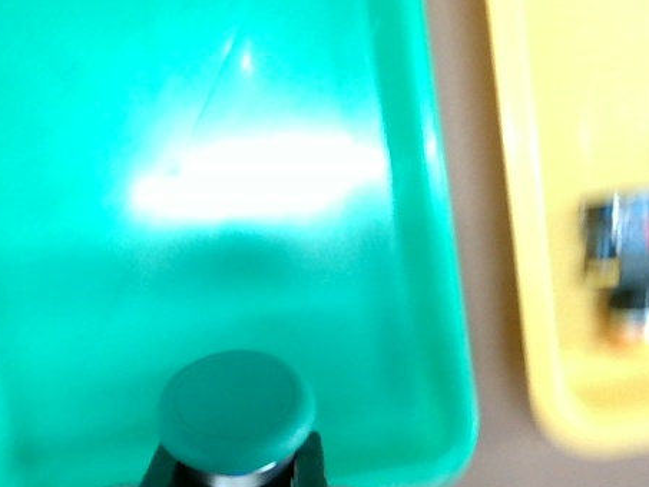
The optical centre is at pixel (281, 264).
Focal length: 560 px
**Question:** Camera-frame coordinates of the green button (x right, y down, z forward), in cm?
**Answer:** (-1.0, 3.6, 13.5)

